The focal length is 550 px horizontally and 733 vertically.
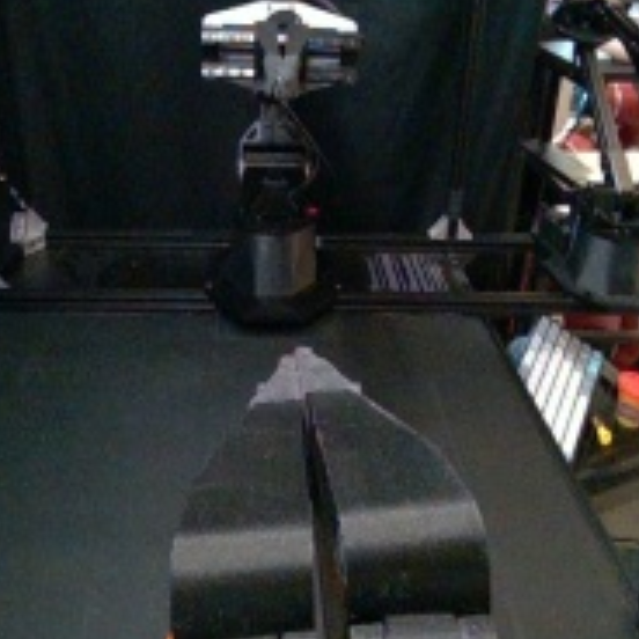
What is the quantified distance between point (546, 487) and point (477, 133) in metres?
0.504

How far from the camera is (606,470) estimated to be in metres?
0.892

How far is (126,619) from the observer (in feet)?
1.449

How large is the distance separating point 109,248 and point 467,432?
0.611m

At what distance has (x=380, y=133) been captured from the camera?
2.965ft

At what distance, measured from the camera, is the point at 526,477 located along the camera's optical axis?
0.588 m

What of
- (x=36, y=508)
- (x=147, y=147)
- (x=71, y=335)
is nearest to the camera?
(x=36, y=508)

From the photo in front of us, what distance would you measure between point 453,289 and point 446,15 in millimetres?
319

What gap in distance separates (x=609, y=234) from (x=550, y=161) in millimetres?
348

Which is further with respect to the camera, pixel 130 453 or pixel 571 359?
pixel 571 359

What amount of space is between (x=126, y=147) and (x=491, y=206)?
629 mm

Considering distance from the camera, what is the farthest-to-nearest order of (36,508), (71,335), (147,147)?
(147,147) > (71,335) > (36,508)

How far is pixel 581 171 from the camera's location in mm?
1058

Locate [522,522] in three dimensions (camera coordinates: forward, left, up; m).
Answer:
(0.545, -0.197, -0.148)

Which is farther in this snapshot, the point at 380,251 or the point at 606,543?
the point at 380,251

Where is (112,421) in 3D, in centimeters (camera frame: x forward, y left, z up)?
(60.4, 23.4, -8.7)

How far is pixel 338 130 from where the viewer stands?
89.8 centimetres

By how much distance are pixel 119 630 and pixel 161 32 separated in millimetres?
656

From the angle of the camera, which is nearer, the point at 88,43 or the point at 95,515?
the point at 95,515

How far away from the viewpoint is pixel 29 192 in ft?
2.843

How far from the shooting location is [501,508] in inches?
21.92

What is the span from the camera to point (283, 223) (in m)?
0.736

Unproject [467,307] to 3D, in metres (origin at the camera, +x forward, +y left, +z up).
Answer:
(0.815, -0.216, 0.014)
